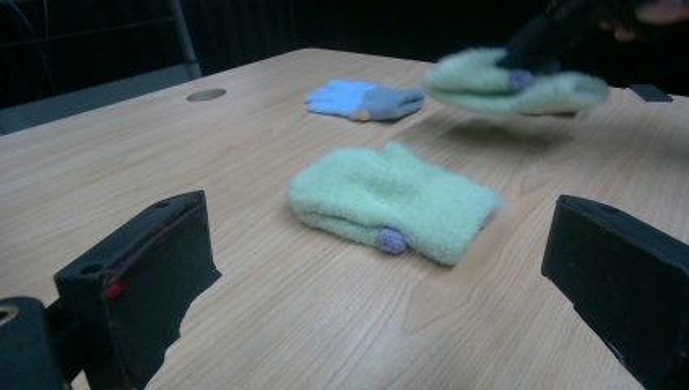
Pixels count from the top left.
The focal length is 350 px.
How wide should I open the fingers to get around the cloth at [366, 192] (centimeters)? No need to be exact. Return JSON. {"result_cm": 10}
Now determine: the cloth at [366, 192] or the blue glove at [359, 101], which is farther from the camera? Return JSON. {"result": "blue glove"}
